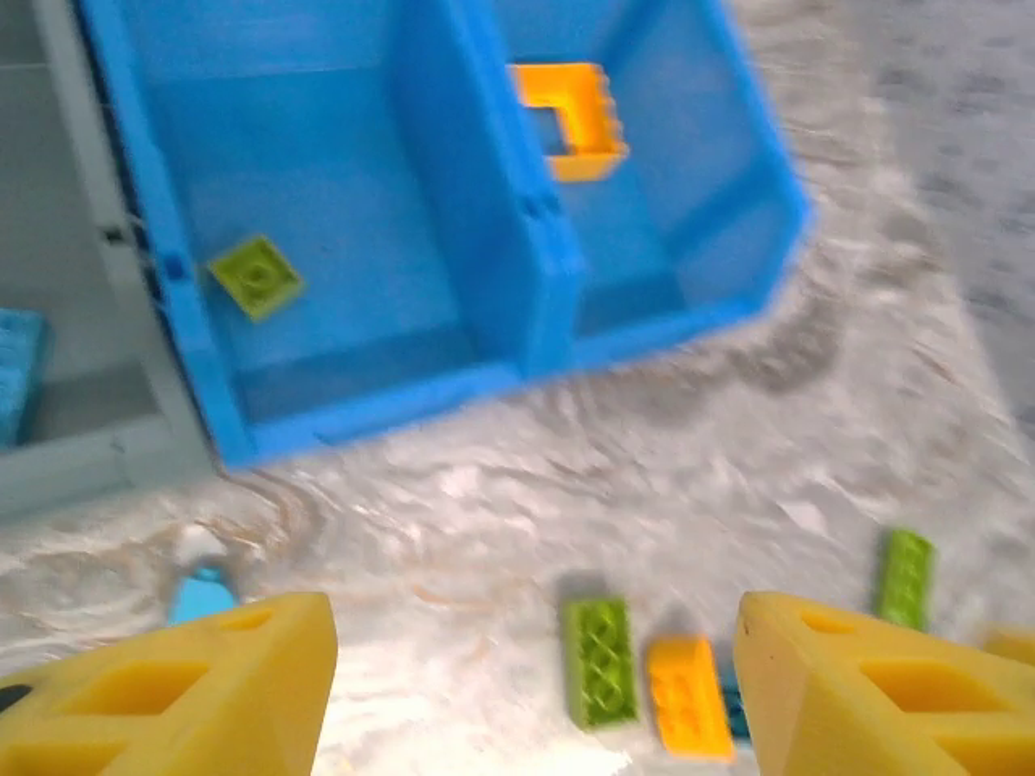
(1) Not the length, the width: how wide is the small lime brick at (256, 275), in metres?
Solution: 0.032m
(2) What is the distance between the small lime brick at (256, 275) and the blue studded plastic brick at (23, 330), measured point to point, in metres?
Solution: 0.101m
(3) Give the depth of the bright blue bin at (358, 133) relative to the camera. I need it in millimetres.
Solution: 374mm
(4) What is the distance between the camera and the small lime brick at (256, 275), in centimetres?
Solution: 31.8cm
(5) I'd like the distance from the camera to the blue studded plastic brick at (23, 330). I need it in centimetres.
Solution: 27.9cm
